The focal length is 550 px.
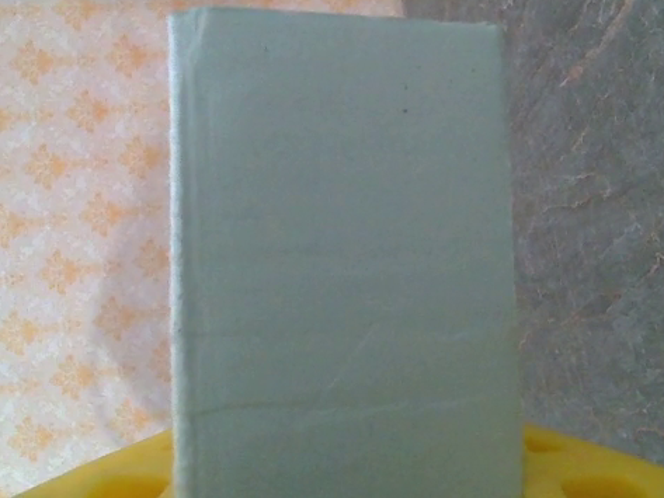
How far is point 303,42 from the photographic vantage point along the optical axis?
0.064 metres

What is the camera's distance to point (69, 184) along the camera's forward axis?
2.489ft

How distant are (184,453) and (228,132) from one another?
36 mm

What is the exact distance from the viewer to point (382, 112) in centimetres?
6.5

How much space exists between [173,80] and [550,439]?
0.070m

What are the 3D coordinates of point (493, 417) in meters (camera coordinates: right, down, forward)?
(0.020, 0.020, 0.066)

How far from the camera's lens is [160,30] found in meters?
0.774

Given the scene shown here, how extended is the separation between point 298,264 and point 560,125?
45.1 cm

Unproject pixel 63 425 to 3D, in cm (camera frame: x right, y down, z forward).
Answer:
(-35.8, 23.7, 75.7)

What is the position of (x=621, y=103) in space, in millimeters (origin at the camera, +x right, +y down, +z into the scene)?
(207, -105, 378)

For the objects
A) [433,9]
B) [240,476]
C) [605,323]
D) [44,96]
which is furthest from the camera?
[44,96]

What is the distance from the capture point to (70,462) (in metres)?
0.758

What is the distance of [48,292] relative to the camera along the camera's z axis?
0.755 metres

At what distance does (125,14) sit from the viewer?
0.767m

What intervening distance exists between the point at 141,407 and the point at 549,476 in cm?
78.2

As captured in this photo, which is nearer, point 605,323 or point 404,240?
point 404,240

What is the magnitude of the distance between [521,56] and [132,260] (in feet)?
1.840

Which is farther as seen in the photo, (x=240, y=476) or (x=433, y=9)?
(x=433, y=9)

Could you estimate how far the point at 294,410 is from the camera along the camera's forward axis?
0.063 metres

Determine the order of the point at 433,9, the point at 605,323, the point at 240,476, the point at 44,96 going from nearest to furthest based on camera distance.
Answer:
the point at 240,476 < the point at 605,323 < the point at 433,9 < the point at 44,96

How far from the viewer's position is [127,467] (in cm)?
7.5

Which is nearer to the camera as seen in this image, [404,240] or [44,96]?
[404,240]

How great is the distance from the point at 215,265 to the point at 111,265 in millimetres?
759
